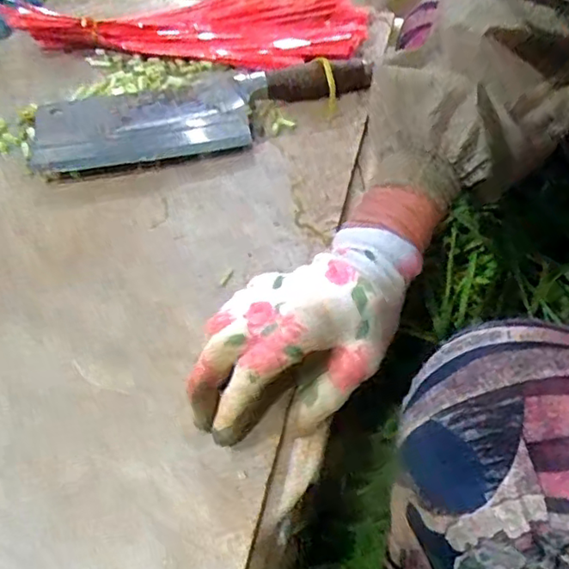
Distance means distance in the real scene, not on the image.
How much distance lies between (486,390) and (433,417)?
2.6 cm

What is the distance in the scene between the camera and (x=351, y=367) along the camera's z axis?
34.3 centimetres

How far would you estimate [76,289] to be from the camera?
0.413 metres

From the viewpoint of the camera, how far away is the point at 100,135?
503 mm

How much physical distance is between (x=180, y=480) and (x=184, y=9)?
50.4 centimetres

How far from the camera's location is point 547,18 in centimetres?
34.9

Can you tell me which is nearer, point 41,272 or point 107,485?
point 107,485

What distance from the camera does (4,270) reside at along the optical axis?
430 millimetres

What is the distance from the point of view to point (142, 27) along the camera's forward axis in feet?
1.955

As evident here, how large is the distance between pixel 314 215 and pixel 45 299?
0.667ft

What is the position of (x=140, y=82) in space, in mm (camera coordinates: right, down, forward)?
(-138, -194, 573)

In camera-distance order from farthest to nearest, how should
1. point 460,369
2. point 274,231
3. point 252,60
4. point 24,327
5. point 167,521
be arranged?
1. point 252,60
2. point 274,231
3. point 24,327
4. point 167,521
5. point 460,369

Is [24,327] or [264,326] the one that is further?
[24,327]

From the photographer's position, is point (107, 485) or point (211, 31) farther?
point (211, 31)

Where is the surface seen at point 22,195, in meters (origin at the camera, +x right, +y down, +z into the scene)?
(-0.212, -0.072, 0.485)

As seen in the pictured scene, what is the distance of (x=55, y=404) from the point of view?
0.369 metres

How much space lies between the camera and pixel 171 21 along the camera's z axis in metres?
0.614

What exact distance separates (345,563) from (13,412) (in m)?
0.337

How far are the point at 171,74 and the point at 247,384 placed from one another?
0.368 meters

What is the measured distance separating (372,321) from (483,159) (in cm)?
12.7

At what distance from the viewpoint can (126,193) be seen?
48.2cm

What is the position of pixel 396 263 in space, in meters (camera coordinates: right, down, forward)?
(0.068, -0.013, 0.362)

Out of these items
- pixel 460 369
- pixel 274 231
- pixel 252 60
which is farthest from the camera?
pixel 252 60
